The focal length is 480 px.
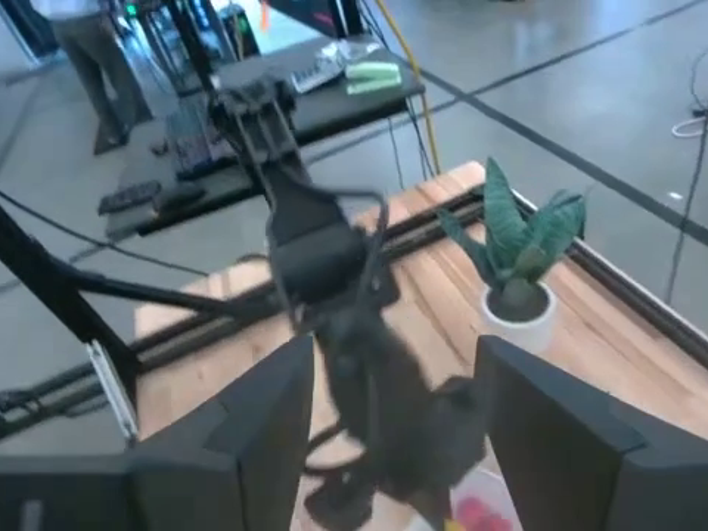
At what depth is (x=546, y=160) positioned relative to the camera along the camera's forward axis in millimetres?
2503

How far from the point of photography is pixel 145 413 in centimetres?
75.4

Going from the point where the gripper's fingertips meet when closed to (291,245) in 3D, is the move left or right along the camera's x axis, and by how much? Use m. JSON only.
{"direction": "left", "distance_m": 0.058}

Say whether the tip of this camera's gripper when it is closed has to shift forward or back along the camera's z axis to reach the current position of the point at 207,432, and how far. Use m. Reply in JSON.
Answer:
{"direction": "back", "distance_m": 0.047}

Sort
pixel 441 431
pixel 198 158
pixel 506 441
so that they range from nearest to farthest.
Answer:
pixel 506 441 < pixel 441 431 < pixel 198 158

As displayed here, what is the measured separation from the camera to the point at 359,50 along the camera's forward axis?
46.36 inches

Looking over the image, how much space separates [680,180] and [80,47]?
3.58 m

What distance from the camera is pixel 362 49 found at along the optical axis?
118.6 centimetres

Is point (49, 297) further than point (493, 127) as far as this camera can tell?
No

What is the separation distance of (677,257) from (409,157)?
140.5cm

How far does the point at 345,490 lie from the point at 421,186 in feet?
2.49

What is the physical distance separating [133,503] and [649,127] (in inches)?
118.58

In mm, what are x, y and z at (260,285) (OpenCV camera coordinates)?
(-171, 36, 879)

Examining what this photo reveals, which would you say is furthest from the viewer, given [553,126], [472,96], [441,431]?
[472,96]

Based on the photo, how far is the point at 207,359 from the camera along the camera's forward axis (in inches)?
31.74

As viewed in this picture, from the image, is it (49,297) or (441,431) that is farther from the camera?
(49,297)

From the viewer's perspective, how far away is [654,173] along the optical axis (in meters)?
2.22

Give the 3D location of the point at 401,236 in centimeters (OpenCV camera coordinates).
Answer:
(8.9, -5.3, 89.3)

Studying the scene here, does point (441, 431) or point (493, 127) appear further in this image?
point (493, 127)

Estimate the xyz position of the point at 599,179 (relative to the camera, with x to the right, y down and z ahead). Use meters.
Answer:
(1.180, -0.415, 2.287)

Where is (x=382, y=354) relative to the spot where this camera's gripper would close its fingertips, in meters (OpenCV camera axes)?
(0.006, 0.034, 0.178)

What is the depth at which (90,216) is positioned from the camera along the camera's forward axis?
294.9cm

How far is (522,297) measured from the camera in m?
0.61

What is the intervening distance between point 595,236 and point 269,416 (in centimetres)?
221.3

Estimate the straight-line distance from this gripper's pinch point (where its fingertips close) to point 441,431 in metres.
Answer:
0.25

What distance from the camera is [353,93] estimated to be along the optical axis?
1.08 meters

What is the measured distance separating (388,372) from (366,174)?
2462 mm
